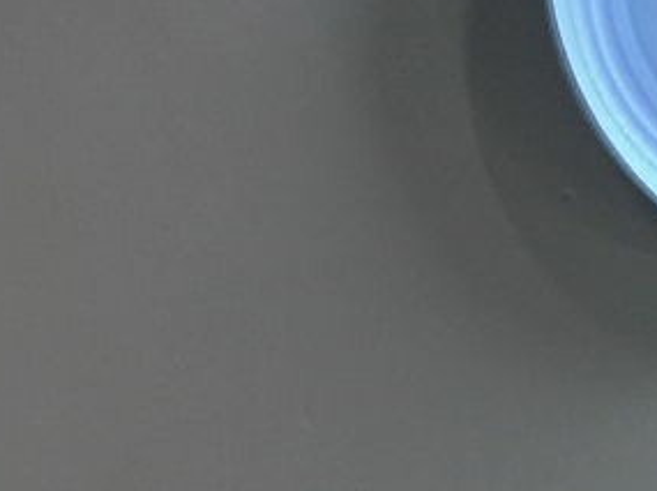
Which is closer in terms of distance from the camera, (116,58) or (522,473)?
(116,58)

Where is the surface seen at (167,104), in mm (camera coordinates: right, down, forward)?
(-55, -48, 364)

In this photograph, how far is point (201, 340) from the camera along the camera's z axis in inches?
14.28

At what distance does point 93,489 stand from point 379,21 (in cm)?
19.0

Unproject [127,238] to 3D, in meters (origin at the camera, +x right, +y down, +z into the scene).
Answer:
(-0.068, -0.002, 0.358)

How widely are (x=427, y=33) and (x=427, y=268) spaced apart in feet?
0.276

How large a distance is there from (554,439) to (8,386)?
0.626 ft

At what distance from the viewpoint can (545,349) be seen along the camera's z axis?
39.4 cm

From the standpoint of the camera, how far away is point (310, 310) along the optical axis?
1.223 ft

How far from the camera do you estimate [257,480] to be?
36.5 centimetres

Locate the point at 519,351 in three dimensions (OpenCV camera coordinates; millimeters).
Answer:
(67, 37, 391)

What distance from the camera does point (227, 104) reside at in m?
0.369

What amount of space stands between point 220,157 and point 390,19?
0.080 m

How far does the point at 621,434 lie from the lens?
0.399 m

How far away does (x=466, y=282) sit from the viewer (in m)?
0.388

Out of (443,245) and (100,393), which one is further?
(443,245)

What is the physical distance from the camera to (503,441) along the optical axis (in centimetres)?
38.8

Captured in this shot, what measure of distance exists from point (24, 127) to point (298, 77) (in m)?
0.097

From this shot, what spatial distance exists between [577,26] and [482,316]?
0.106 meters

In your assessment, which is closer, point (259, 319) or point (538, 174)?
point (259, 319)

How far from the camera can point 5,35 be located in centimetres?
35.1
